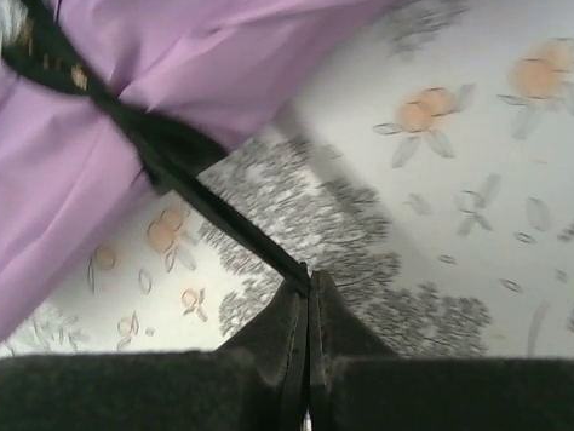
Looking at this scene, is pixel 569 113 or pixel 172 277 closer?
pixel 569 113

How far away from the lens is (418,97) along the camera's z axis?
0.479 feet

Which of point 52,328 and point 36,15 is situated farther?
point 52,328

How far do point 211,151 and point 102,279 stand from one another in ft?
0.25

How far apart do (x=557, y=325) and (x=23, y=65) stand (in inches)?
6.64

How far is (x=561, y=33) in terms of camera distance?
135 millimetres

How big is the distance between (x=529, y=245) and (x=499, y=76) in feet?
0.17

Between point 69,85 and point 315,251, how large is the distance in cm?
8.6

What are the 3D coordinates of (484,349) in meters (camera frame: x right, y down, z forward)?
(0.063, 0.043, 0.147)

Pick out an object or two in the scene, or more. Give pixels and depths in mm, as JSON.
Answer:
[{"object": "paper", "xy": [230, 3], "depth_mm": 118}, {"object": "ribbon", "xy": [206, 202], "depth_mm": 133}]

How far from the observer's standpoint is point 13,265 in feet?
0.44

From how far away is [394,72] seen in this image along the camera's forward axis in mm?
147

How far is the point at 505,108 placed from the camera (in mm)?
140

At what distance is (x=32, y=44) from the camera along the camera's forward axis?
12.6 cm

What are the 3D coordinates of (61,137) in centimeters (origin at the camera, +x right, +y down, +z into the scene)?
(-5.8, -2.0, 12.7)

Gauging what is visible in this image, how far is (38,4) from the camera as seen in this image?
0.425 ft

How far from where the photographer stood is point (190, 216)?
0.17 metres

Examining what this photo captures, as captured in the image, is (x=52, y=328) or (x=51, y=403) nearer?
(x=51, y=403)
